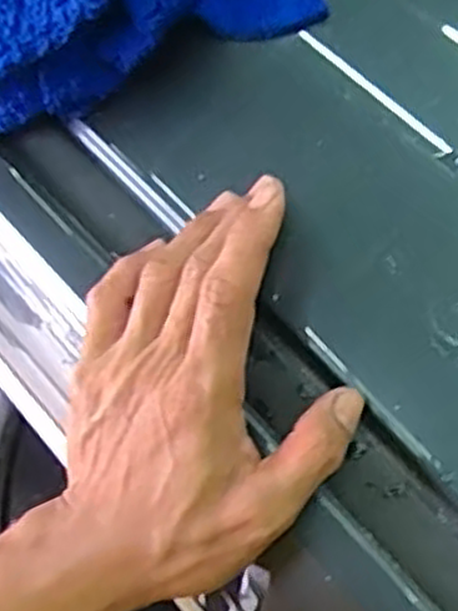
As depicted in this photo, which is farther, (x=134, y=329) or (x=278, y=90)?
(x=278, y=90)

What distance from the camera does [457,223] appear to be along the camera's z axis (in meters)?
0.358

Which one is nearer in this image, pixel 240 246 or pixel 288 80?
pixel 240 246

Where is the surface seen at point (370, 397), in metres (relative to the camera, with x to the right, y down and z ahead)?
(0.059, 0.039, 0.347)

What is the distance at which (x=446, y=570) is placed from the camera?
12.88 inches

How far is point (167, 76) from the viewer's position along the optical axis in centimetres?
41.8

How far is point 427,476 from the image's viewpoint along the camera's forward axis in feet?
1.106

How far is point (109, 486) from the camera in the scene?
13.46 inches

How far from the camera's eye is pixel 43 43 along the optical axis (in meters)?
0.391

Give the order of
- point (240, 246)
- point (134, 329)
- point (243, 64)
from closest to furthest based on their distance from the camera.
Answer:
point (240, 246)
point (134, 329)
point (243, 64)

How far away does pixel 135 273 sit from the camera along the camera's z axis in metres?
0.372

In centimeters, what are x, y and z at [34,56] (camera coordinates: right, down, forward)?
(-8.6, -11.2, 39.5)

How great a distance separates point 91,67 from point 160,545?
0.220 metres

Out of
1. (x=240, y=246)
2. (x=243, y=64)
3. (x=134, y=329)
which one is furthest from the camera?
(x=243, y=64)

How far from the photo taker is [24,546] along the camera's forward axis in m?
0.356

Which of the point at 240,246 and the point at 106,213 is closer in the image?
the point at 240,246

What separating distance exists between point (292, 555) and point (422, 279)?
0.128 meters

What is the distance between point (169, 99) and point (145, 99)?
0.011m

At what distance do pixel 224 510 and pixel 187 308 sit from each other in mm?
80

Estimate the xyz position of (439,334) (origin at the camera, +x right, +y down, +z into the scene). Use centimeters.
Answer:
(8.9, 1.2, 34.7)

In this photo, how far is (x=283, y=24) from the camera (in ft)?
1.349

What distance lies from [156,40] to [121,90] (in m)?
0.032
